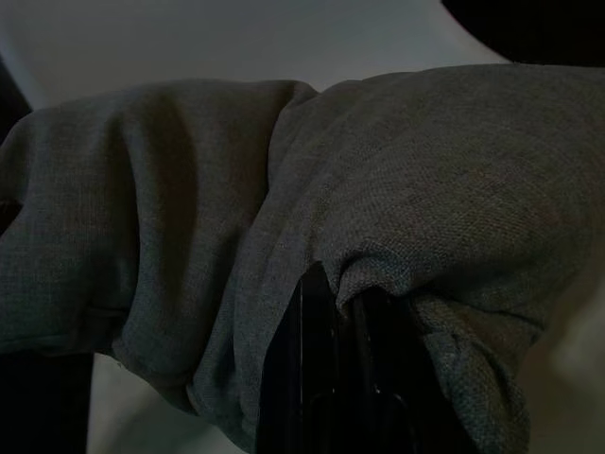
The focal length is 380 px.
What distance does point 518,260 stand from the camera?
0.09m

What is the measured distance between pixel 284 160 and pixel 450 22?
0.862 ft

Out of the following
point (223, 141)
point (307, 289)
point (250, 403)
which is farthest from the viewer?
point (223, 141)

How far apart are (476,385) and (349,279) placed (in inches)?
1.26

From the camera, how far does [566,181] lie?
95 mm

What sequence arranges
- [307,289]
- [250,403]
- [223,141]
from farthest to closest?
[223,141] > [250,403] > [307,289]

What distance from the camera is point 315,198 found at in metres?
0.12

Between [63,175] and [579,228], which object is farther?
[63,175]

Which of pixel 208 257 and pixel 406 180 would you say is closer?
pixel 406 180

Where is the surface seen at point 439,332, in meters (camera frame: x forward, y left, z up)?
(0.083, -0.029, -0.024)

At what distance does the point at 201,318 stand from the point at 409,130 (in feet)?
0.32

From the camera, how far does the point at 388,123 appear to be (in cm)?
12.8

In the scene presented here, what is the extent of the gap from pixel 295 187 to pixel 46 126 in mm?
94

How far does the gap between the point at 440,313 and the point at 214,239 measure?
0.09 meters

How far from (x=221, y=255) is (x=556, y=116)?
0.12 metres

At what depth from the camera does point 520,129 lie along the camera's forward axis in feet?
0.34

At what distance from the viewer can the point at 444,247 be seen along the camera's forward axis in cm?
8.2

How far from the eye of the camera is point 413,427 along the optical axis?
0.06 m

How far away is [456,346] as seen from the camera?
0.258ft

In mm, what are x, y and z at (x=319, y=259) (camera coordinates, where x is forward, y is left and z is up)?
(97, -4, -9)

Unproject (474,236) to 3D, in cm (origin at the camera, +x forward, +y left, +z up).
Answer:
(8.2, -3.7, -0.3)

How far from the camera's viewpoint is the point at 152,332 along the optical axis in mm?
136
